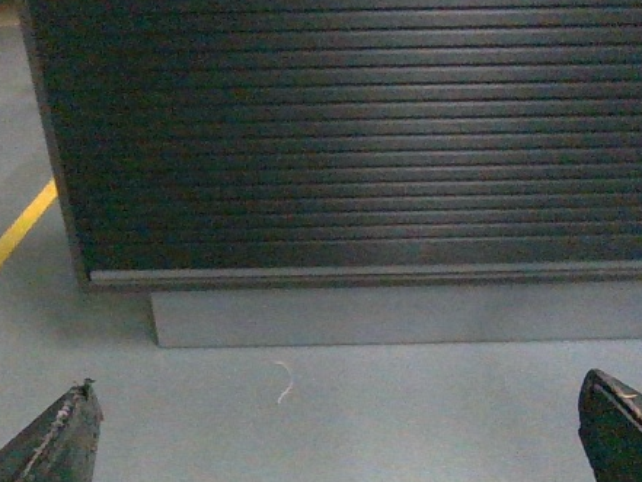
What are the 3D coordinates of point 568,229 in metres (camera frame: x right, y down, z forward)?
(0.360, -0.016, 0.885)

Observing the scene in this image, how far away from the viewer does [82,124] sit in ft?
2.501

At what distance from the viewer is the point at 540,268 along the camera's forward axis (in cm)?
91.1

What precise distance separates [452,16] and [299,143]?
9.70 inches

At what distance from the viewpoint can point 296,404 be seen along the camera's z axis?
0.866m

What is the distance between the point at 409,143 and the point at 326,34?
0.583 ft

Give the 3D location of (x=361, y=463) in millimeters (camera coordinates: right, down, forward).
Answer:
(55, 302, 781)

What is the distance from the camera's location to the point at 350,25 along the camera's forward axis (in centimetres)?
76.6

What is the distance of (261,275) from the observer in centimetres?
89.2

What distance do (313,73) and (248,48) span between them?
0.090 m

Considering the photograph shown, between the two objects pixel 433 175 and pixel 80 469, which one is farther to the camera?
pixel 433 175

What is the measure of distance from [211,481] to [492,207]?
54.1 centimetres

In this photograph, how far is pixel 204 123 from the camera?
0.773m

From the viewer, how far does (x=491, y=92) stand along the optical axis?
0.791 m

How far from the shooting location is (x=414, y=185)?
32.70 inches

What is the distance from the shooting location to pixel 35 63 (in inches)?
28.98

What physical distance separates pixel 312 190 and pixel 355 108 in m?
0.128

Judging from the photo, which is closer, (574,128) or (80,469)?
(80,469)

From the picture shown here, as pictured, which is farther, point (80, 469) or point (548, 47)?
point (548, 47)

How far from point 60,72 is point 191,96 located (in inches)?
6.65

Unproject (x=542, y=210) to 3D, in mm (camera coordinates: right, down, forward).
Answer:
(312, -42, 858)
